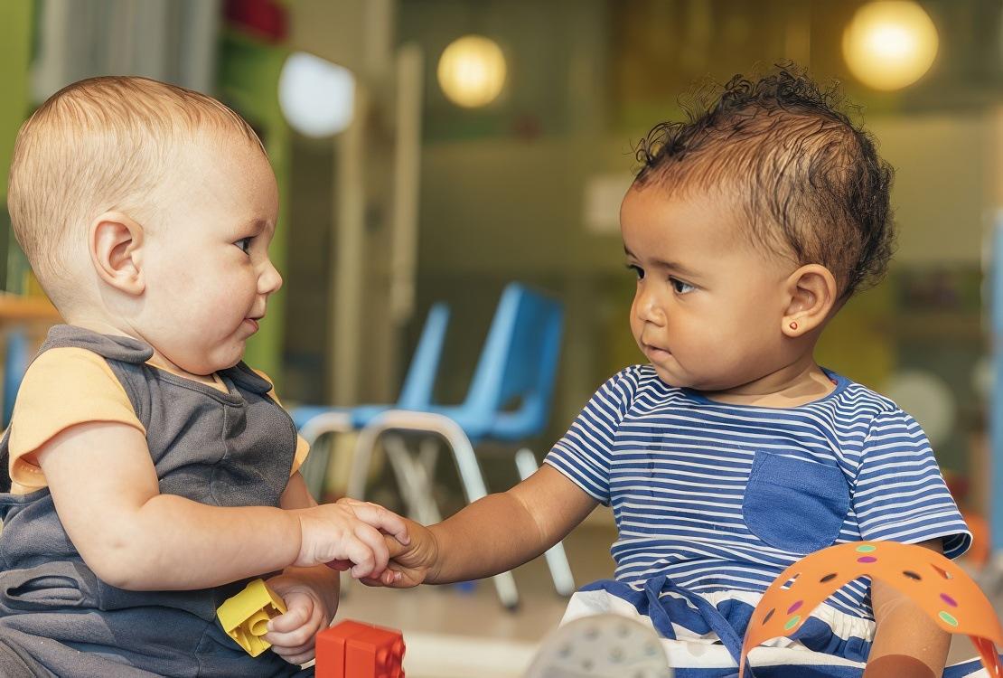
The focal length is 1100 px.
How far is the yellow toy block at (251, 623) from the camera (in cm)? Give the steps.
Edges: (226, 599), (270, 647)
True size ≈ 4.2 cm
Size in pixels = √((270 − 226)² + (647 − 599)²) = 65 px
Depth = focal length × true size / size in pixels = 1100 × 4.2 / 65 = 71.1 cm
